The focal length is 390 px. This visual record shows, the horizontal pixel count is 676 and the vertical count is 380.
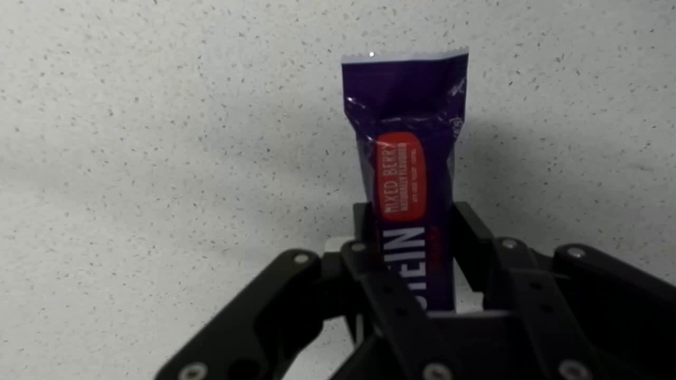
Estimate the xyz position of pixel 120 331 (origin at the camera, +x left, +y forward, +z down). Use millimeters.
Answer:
(186, 325, 123)

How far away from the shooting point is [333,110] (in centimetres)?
24.7

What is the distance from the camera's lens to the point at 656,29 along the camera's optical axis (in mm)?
226

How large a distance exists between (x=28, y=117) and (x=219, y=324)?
0.819 feet

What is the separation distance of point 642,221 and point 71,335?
18.11 inches

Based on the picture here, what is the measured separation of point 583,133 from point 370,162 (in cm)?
18.0

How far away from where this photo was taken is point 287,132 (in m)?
0.254

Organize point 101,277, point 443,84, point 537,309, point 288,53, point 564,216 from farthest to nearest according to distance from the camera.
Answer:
point 101,277
point 564,216
point 288,53
point 443,84
point 537,309

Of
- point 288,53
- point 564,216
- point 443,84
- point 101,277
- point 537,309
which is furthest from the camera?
point 101,277

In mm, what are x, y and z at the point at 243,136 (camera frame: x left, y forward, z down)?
(65, 255, -33)

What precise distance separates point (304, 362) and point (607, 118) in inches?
11.71

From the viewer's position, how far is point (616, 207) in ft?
0.896

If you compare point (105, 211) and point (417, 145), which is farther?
point (105, 211)

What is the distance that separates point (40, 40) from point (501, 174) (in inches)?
11.94

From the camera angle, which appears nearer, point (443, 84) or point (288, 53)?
point (443, 84)

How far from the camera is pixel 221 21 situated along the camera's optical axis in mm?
227

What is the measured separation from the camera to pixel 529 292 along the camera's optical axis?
0.309ft

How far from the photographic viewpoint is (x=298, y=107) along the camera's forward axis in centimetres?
24.7

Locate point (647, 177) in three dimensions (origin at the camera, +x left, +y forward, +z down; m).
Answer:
(-0.209, 0.263, -0.006)

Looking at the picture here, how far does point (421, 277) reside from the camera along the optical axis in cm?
16.0

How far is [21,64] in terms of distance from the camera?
0.780 feet

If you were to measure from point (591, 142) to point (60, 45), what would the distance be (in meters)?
0.340

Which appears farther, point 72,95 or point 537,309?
point 72,95
